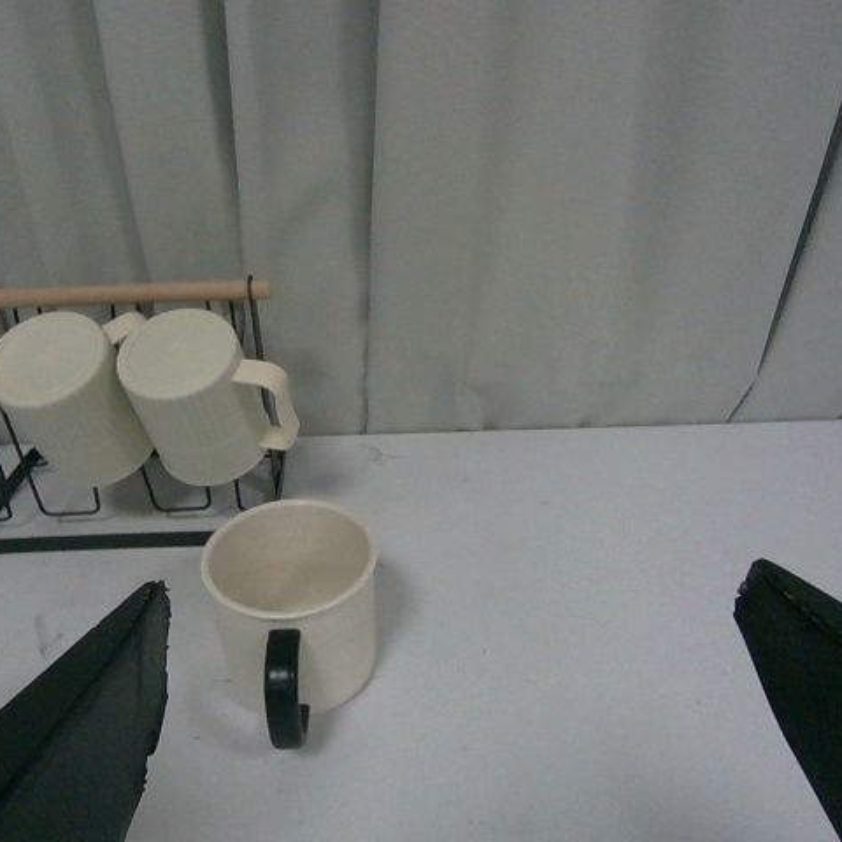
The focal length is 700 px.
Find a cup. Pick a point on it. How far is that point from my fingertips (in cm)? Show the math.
Where the fingertips would meet: at (423, 586), depth: about 10.0 cm
Cup: at (288, 565), depth: about 43.2 cm
Ahead = object depth - fingertip depth = 43.2 - 10.0 = 33.2 cm
Right of the fingertips: about -5.8 cm
Down from the fingertips: about 6.2 cm
Distance = sqrt(ahead^2 + right^2 + down^2) = sqrt(33.2^2 + (-5.8)^2 + 6.2^2) = 34.3 cm
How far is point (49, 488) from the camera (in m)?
0.56
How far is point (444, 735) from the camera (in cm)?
37.1
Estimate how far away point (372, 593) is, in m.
0.37
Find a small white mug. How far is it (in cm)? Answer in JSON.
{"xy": [49, 369], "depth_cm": 41.3}
